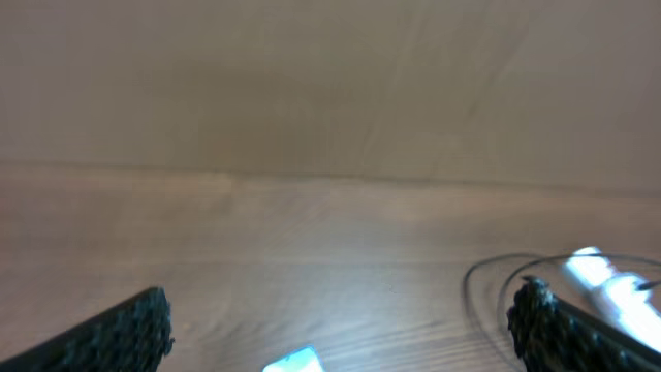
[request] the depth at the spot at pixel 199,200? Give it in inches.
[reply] 22
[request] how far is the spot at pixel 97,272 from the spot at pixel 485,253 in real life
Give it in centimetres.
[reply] 62
